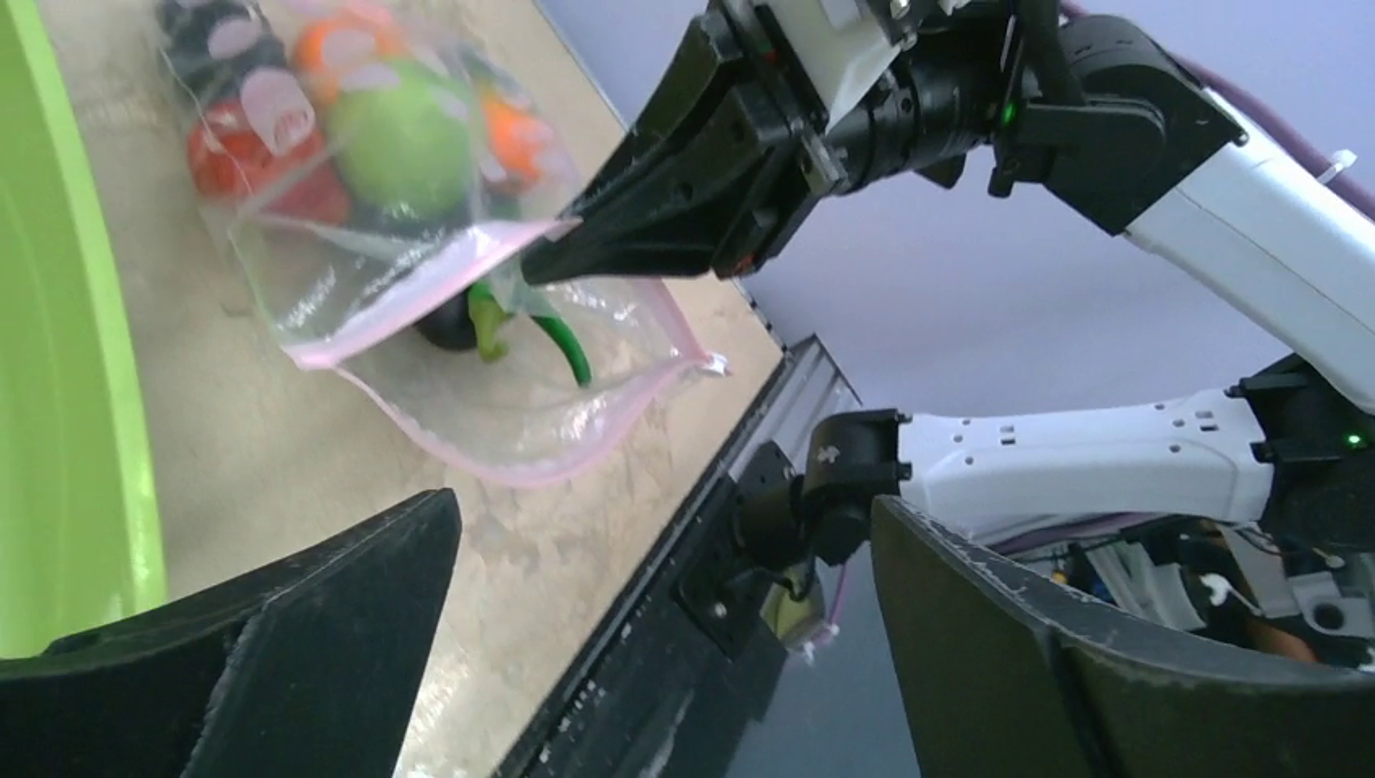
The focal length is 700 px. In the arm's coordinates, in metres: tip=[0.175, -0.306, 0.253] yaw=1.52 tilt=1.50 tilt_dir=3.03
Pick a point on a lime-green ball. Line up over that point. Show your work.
Lime-green ball: at (402, 120)
Where the gripper would land: (277, 702)
Gap right in the image ~ -0.058 m, ignoring height (the point only appears right of the landing spot because of the viewpoint)
Gap up in the image ~ 0.230 m
Image right, in the arm's axes = (cos(yaw), sin(yaw)) = (cos(1.52), sin(1.52)) = (0.051, 0.999)
Image up, in the arm's axes = (-sin(yaw), cos(yaw)) = (-0.999, 0.051)
Move = gap right * image right + gap up * image up = -0.058 * (0.051, 0.999) + 0.230 * (-0.999, 0.051) = (-0.233, -0.046) m
Target = tip + move = (0.175, -0.306) + (-0.233, -0.046) = (-0.058, -0.352) m
Distance to move = sqrt((-0.233)**2 + (-0.046)**2) = 0.237 m
Lined up before moving (within 0.02 m)? 0.237 >= 0.02, so no
